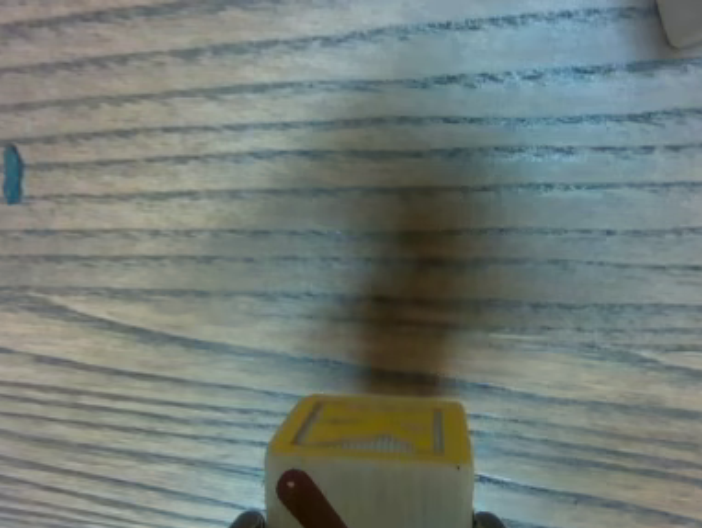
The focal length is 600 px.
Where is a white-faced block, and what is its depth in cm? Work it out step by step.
Position in the image: (368, 460)
Opposite edges: (268, 519), (470, 527)
Size in pixels = √((470 - 268)² + (527 - 519)²) = 202 px
Actual size ≈ 2.9 cm
Depth = focal length · actual size / size in pixels = 600 · 2.9 / 202 = 8.6 cm
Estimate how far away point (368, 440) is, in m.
0.09
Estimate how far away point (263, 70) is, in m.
0.13
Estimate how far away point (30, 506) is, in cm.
15.8
